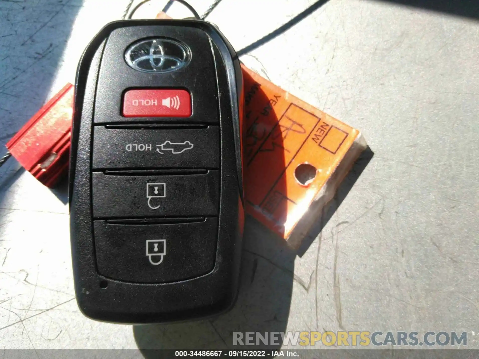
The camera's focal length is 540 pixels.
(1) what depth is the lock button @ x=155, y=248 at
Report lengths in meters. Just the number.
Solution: 0.133
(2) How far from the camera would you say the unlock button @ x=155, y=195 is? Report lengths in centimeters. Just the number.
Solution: 13.5
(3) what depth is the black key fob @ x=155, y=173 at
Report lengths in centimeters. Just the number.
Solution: 13.6
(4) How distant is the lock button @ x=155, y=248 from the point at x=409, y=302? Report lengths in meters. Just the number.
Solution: 0.069
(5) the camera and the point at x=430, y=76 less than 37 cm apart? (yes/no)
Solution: yes
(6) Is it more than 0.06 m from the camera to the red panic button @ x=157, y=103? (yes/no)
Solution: yes
